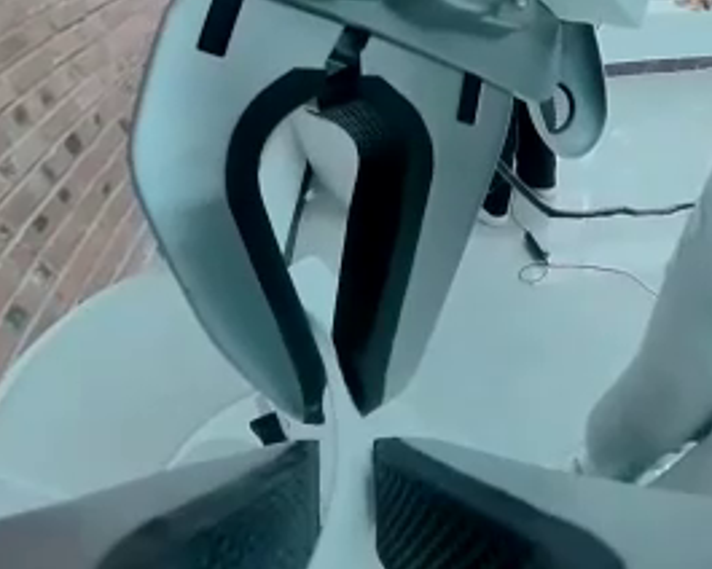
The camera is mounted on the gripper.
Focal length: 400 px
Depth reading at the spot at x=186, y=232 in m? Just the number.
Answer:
0.106
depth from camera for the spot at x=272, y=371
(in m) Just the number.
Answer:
0.123
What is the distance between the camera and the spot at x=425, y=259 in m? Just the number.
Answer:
0.131
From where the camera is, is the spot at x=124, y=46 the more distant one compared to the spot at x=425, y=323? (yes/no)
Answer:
yes
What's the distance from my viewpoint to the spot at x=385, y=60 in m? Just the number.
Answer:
0.109
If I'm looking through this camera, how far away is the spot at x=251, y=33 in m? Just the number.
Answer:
0.094
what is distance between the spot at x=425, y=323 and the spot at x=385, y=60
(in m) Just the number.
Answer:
0.086
